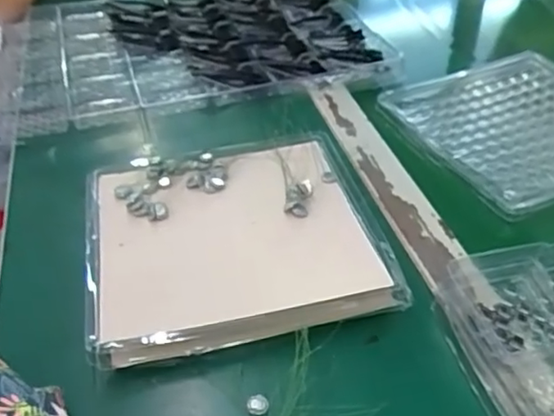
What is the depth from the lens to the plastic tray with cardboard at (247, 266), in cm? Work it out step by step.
Opposite edges: (86, 334), (405, 278)
Physical size across the line of sight ≈ 24.3 cm
Size in pixels = √((405 - 86)² + (334 - 278)²) = 324 px
Focal length ≈ 620 px
Depth = focal length · physical size / size in pixels = 620 · 24.3 / 324 = 46.5 cm
